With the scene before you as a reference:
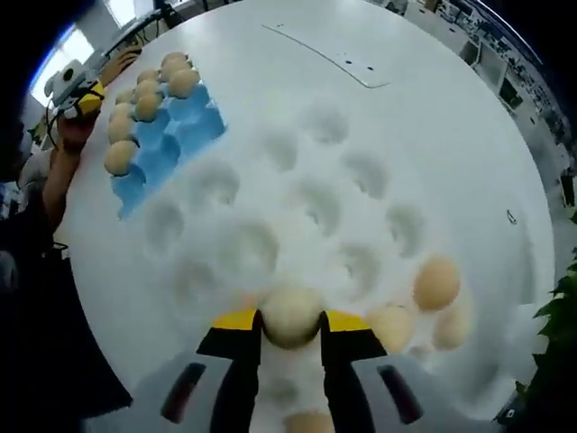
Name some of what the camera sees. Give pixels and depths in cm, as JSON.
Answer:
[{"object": "blue egg tray", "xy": [167, 135], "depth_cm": 14.2}, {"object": "white dimpled tray", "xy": [306, 203], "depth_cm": 13.3}, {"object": "pale egg", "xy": [290, 314], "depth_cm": 9.8}]

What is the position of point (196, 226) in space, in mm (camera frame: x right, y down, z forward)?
(-72, 3, 131)

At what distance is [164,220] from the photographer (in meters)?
0.133

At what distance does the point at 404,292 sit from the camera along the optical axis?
11.9 cm

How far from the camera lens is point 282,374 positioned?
0.112 metres

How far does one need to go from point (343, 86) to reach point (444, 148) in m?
0.151

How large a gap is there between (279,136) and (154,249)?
0.142m

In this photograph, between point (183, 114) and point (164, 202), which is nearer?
point (164, 202)

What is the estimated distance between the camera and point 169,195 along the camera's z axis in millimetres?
135

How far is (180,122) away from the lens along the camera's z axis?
145 millimetres

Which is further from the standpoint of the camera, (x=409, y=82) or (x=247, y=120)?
(x=409, y=82)

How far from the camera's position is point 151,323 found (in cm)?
14.5

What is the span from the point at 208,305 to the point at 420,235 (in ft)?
0.565

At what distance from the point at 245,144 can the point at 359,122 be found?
0.124 meters

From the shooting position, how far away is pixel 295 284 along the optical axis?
0.405 ft

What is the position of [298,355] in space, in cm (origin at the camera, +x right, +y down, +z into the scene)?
(0.5, 9.7, 11.5)

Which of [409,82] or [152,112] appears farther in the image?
[409,82]

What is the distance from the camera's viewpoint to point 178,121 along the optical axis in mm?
143
